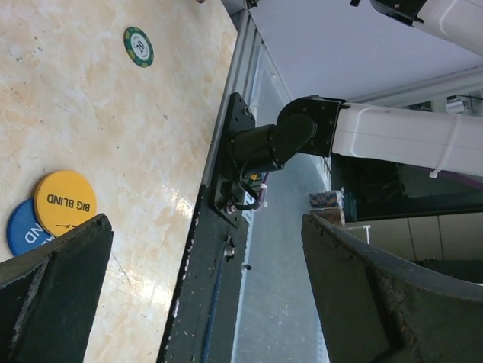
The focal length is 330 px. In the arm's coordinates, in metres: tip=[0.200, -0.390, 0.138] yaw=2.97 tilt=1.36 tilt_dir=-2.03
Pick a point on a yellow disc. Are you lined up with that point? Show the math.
Yellow disc: at (65, 201)
Going straight down, the gripper lands at: (52, 246)
Offset right in the image: about 0.001 m
Offset up in the image: about 0.031 m
Image right, in the arm's axes = (cos(yaw), sin(yaw)) = (cos(2.97), sin(2.97)) = (-0.985, 0.171)
Image up, in the arm's axes = (-sin(yaw), cos(yaw)) = (-0.171, -0.985)
Move = offset right * image right + offset up * image up = 0.001 * (-0.985, 0.171) + 0.031 * (-0.171, -0.985) = (-0.006, -0.030) m
New position = tip + move = (0.200, -0.390) + (-0.006, -0.030) = (0.194, -0.420) m
Length of the move = sqrt((-0.006)^2 + (-0.030)^2) = 0.031 m
Lined up (within 0.02 m)? 0.031 >= 0.02, so no
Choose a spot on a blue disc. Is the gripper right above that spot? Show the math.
Blue disc: at (22, 229)
Going straight down, the gripper lands at: (52, 246)
Offset right in the image: about -0.024 m
Offset up in the image: about 0.007 m
Image right, in the arm's axes = (cos(yaw), sin(yaw)) = (cos(2.97), sin(2.97)) = (-0.985, 0.171)
Image up, in the arm's axes = (-sin(yaw), cos(yaw)) = (-0.171, -0.985)
Move = offset right * image right + offset up * image up = -0.024 * (-0.985, 0.171) + 0.007 * (-0.171, -0.985) = (0.022, -0.011) m
New position = tip + move = (0.200, -0.390) + (0.022, -0.011) = (0.222, -0.401) m
Length of the move = sqrt(0.022^2 + (-0.011)^2) = 0.025 m
Lined up (within 0.02 m)? 0.025 >= 0.02, so no
